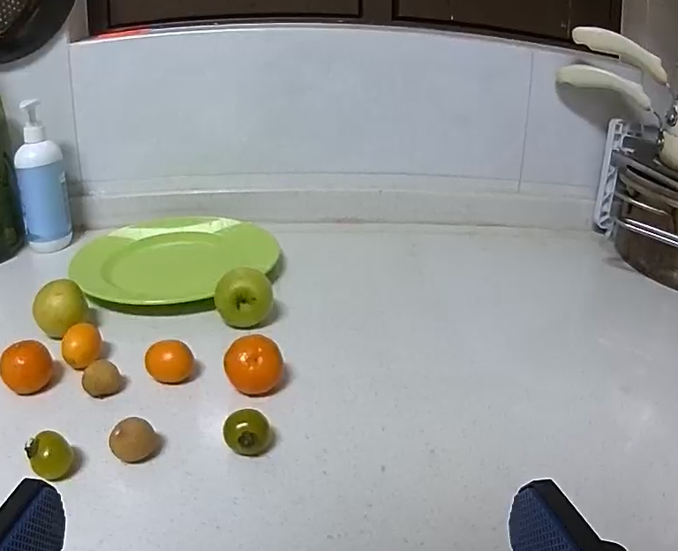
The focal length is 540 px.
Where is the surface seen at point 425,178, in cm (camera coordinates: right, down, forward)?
(11.4, -12.8, 70.6)

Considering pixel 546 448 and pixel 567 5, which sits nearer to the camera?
pixel 546 448

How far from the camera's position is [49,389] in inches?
14.16

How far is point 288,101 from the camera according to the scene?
2.118 feet

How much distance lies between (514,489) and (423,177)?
1.574 feet

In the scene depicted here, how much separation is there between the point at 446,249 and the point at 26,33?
574mm

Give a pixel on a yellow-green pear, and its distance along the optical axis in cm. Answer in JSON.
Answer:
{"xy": [59, 307], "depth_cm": 40.5}

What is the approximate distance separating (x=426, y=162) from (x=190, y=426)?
0.484 m

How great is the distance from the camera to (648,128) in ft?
2.163

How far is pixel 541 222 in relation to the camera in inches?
28.69

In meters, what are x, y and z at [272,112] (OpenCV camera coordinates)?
(-0.079, -0.202, 0.649)

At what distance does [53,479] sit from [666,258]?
656 mm

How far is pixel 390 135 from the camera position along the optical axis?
0.676 metres

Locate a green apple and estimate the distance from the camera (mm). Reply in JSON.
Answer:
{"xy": [242, 297], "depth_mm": 438}

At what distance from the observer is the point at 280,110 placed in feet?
2.129

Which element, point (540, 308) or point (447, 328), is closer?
point (447, 328)

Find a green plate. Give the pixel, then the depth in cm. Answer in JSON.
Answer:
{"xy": [176, 266], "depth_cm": 55.5}

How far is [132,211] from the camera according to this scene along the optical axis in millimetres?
667

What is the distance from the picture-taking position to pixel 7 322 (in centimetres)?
44.3

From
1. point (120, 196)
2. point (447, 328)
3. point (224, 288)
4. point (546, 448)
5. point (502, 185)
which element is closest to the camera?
point (546, 448)
